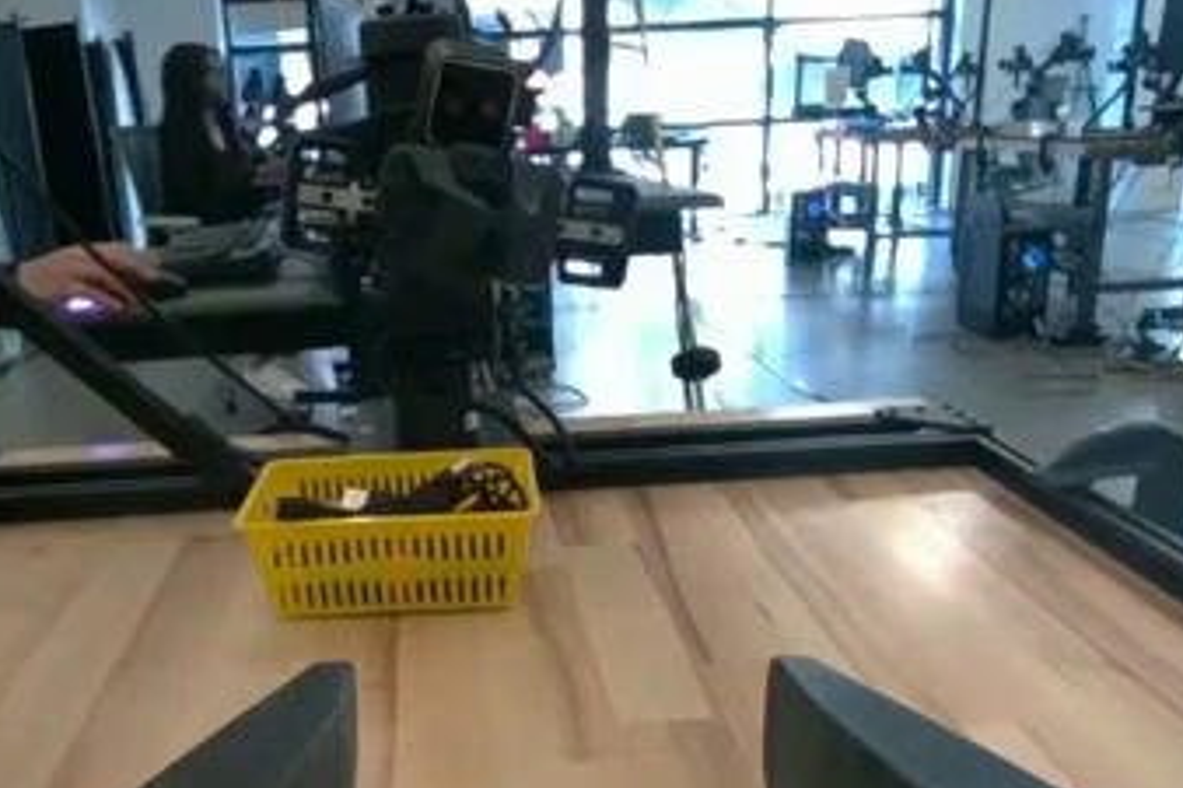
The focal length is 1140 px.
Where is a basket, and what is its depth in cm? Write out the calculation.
Position in the image: (344, 569)
Endpoints: (247, 541), (530, 526)
Span in pixels = √((530 − 247)² + (541 − 526)²) = 283 px
Physical span ≈ 14.1 cm
Depth = focal length × physical span / span in pixels = 1140 × 14.1 / 283 = 56.8 cm
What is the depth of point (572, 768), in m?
0.45
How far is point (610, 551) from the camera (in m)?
0.66
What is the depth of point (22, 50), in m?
5.12
